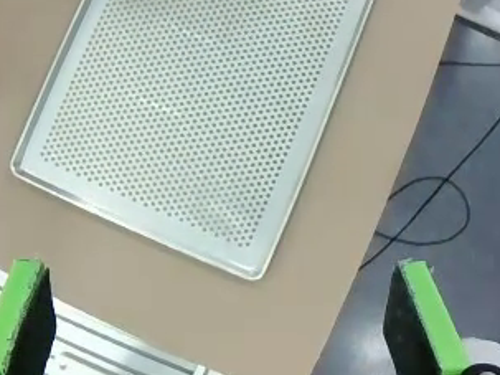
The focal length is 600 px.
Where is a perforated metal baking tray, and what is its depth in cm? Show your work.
Position in the image: (179, 118)
Edge pixels: (77, 14), (325, 116)
Span in the image = √((325 - 77)² + (116 - 14)²) = 268 px
True span ≈ 30.6 cm
Distance from the camera = focal length × true span / span in the image = 600 × 30.6 / 268 = 68.5 cm
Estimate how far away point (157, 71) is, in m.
0.664
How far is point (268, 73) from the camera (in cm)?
65.6
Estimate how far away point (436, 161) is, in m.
1.517
